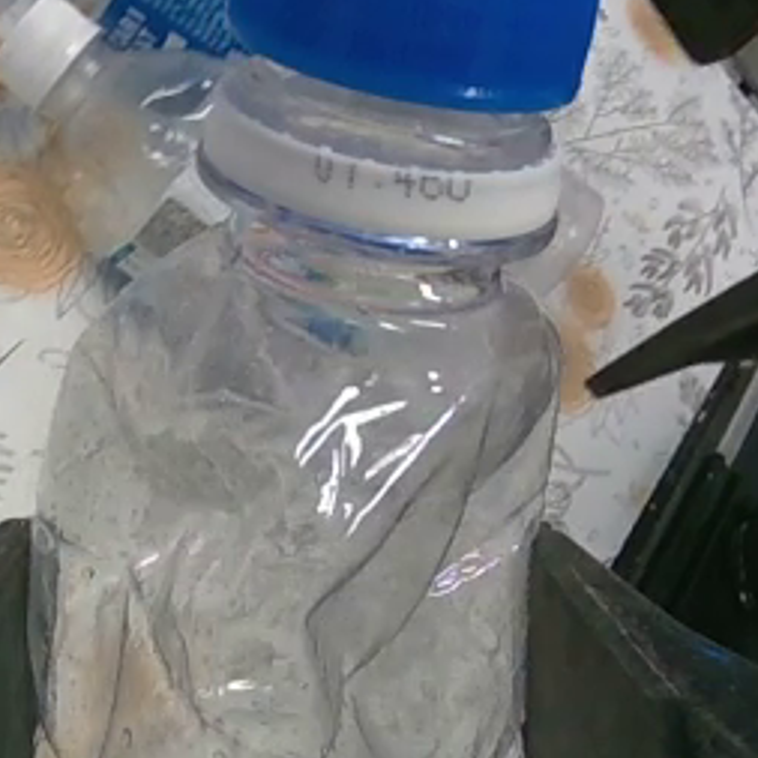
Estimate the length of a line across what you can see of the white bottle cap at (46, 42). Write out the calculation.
Physical size: about 2.9 cm
Edges: (10, 88), (74, 9)
Apparent size = sqrt((74 - 10)^2 + (88 - 9)^2) = 102 px
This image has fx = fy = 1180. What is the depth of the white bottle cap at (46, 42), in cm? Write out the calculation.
Depth = focal length * physical size / apparent size = 1180 * 2.9 / 102 = 33.5 cm
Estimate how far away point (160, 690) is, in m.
0.118
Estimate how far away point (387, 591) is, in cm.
11.4
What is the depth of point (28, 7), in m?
0.345
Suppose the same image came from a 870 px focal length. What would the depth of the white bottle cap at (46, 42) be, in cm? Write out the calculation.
Depth = focal length * physical size / apparent size = 870 * 2.9 / 102 = 24.7 cm
